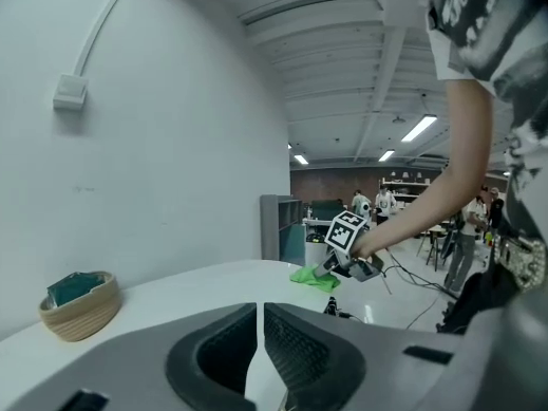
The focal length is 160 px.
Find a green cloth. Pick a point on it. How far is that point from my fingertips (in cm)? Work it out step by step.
Where the fingertips would meet: pixel (267, 296), depth ≈ 11.0 cm
Green cloth: pixel (326, 282), depth ≈ 42.7 cm
Forward = object depth - fingertip depth = 42.7 - 11.0 = 31.7 cm
Right of the fingertips ≈ 19.7 cm
Down from the fingertips ≈ 12.1 cm
Total distance = √(forward² + right² + down²) = √(31.7² + 19.7² + 12.1²) = 39.2 cm
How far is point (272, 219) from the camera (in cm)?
120.4
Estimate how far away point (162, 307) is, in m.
0.35
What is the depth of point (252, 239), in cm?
115.1
